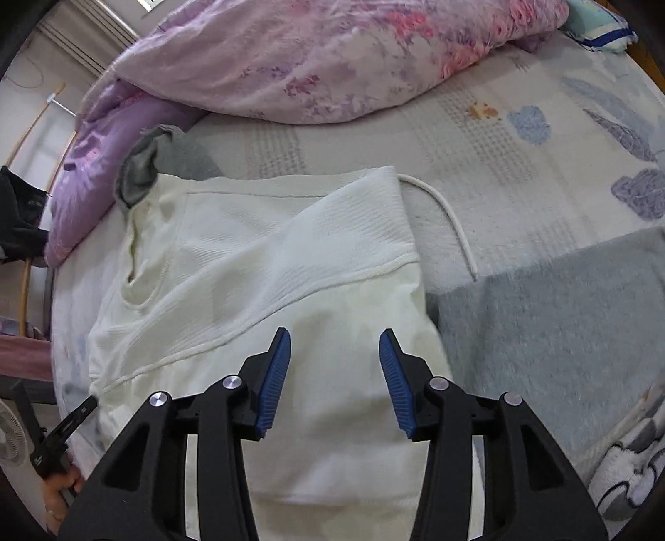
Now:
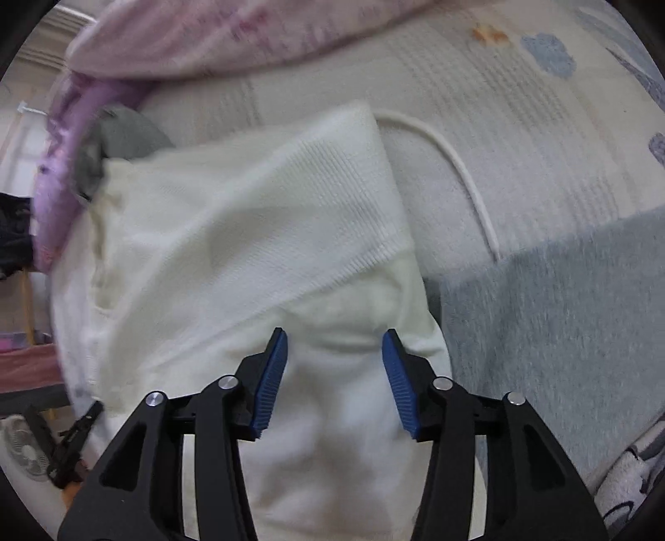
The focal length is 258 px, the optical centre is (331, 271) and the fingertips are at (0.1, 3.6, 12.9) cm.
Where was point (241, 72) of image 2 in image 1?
[289, 124]
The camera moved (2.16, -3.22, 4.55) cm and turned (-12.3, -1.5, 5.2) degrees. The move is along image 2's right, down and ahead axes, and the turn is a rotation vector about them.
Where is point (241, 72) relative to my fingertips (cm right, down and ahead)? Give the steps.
Match in image 1: (289, 124)
Lens distortion: too large to triangulate
Depth by eye ≈ 16.4 cm
Right of the camera ≈ -7.9 cm
Down from the camera ≈ -17.4 cm
Offset = (right, down, depth) - fingertips = (-7.9, -17.4, 16.4) - (0.1, 3.6, 12.9) = (-8.0, -21.0, 3.5) cm
Between the fingers? no
